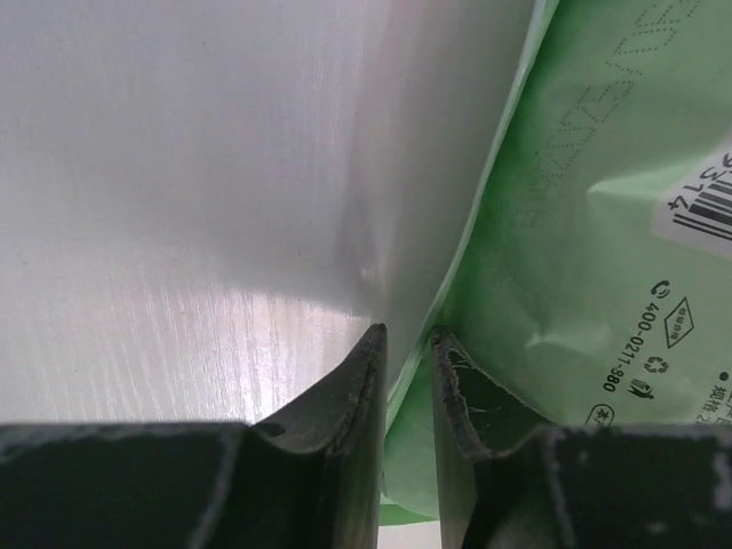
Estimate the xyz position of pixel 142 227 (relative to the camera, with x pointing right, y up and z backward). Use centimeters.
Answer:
(-5.3, 1.1, -12.2)

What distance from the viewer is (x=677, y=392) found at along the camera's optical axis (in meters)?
0.118

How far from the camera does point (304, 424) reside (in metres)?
0.077

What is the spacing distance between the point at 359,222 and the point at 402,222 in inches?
0.49

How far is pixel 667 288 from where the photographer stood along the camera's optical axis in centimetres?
11.5

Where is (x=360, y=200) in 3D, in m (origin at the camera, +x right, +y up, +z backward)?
(-0.001, 0.020, -0.132)

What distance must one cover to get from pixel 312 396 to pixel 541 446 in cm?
6.4

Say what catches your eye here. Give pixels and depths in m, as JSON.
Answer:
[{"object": "bag", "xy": [636, 229], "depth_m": 0.113}]

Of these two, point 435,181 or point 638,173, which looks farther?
point 435,181

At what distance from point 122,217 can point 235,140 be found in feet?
0.105

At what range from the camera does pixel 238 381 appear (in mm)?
157

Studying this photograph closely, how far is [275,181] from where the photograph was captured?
12.4 centimetres

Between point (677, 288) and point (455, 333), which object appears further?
point (455, 333)

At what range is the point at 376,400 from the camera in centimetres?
9.9

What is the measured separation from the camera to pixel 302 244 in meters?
0.135

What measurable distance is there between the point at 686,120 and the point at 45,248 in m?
0.148

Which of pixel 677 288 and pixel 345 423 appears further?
pixel 677 288

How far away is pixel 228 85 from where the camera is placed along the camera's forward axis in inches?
4.29
